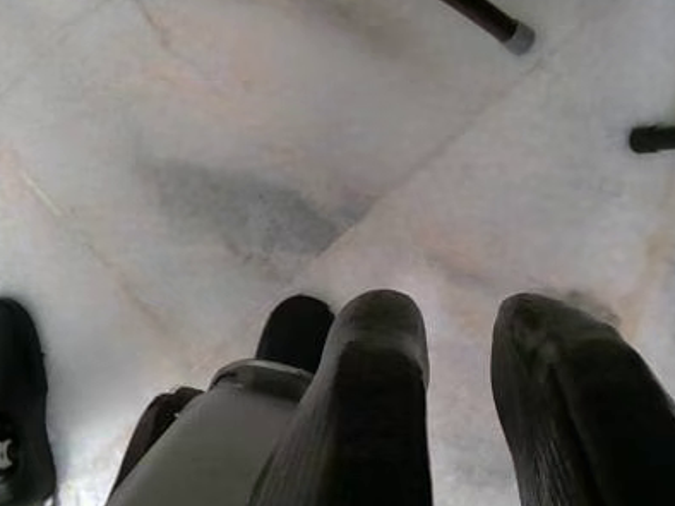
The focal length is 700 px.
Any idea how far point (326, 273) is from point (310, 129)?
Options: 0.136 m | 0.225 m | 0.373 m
0.136 m

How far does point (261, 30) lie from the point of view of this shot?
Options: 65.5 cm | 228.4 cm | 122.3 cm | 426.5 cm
65.5 cm

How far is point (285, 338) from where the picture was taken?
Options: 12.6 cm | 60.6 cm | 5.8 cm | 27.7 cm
60.6 cm

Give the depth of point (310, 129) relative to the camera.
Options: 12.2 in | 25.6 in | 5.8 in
25.6 in

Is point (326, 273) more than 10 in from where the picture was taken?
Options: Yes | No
Yes

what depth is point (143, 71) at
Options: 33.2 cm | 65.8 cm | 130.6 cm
65.8 cm

